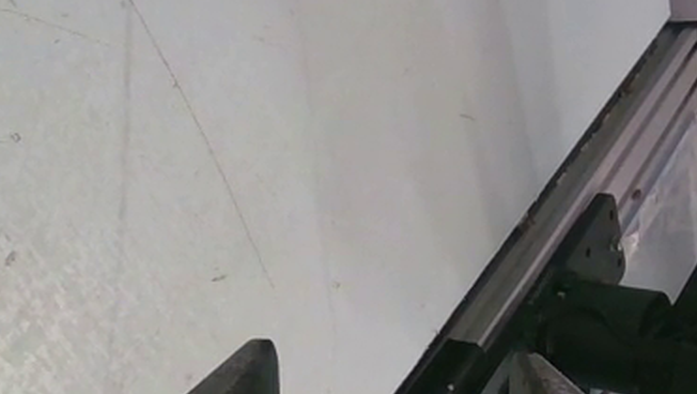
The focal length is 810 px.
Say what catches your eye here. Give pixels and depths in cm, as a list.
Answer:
- black rail [487,364]: 42.2 cm

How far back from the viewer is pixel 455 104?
0.392m

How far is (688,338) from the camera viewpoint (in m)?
0.390

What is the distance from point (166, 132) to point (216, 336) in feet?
0.242

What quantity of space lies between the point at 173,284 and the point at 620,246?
369 mm

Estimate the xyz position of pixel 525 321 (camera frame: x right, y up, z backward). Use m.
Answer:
(0.099, -0.070, -0.444)

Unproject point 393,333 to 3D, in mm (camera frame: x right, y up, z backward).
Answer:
(21, -63, -368)

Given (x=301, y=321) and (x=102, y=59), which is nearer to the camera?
(x=102, y=59)

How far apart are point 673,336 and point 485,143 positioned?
13.9cm

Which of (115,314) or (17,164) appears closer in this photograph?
(17,164)

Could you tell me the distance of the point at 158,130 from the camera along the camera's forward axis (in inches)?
10.33

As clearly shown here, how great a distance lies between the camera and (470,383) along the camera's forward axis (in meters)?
0.413

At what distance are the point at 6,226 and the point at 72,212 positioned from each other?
2.0cm

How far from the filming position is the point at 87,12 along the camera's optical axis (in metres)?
0.241

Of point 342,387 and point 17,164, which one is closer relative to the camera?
point 17,164

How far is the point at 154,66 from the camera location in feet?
0.854

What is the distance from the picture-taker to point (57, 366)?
9.41 inches

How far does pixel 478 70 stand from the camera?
0.405 metres
